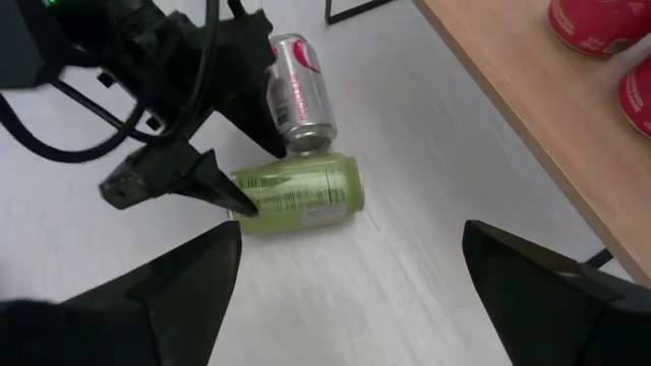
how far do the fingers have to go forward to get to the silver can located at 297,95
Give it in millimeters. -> Approx. 233 millimeters.
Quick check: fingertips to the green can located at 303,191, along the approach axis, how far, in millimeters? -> 173 millimeters.
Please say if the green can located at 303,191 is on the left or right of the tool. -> Left!
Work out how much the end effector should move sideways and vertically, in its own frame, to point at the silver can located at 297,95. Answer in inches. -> To center the silver can located at 297,95 on the tool axis, the gripper moves 1.5 inches left and 0.9 inches up.
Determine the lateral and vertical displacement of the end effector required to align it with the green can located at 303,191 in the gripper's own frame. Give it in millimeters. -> The alignment correction needed for the green can located at 303,191 in the gripper frame is 29 millimeters left and 53 millimeters down.
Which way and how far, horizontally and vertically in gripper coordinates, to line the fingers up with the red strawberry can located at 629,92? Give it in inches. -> The alignment correction needed for the red strawberry can located at 629,92 in the gripper's own frame is 7.5 inches right and 1.4 inches up.
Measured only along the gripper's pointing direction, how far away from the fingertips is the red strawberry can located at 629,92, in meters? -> Around 0.130 meters to go.
